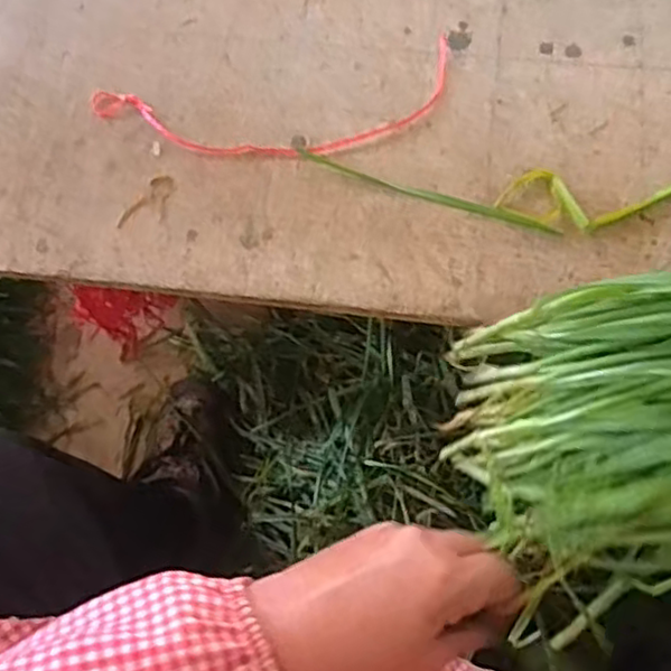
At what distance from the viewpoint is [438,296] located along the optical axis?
45.5 centimetres

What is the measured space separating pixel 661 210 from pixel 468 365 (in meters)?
0.160

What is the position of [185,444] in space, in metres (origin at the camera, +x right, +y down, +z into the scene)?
(-0.152, 0.110, 0.756)

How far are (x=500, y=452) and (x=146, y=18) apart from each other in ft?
1.363

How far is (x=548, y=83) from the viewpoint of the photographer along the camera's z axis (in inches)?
19.96

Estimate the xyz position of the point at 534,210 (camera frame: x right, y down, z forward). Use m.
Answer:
(0.129, -0.081, 0.469)

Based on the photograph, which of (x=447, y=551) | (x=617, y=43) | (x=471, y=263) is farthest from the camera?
(x=617, y=43)

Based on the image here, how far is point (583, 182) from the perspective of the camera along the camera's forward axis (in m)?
0.473

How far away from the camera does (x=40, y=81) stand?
1.795ft

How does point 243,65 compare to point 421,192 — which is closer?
point 421,192

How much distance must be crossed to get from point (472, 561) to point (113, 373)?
2.079ft

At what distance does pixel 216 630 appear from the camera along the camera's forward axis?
0.971 feet

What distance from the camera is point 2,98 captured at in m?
0.544

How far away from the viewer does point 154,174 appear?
50.8 centimetres

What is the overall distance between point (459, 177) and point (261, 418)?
0.395 metres

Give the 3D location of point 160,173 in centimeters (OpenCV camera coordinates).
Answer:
(-12.0, -11.2, 50.7)

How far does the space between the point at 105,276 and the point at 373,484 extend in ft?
0.937

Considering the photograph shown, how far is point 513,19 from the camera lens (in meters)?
0.533

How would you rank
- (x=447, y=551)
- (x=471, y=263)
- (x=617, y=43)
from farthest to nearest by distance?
(x=617, y=43), (x=471, y=263), (x=447, y=551)

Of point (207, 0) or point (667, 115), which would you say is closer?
point (667, 115)

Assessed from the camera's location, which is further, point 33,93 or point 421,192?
point 33,93

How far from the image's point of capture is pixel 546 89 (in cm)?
50.5

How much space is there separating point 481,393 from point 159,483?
0.394m
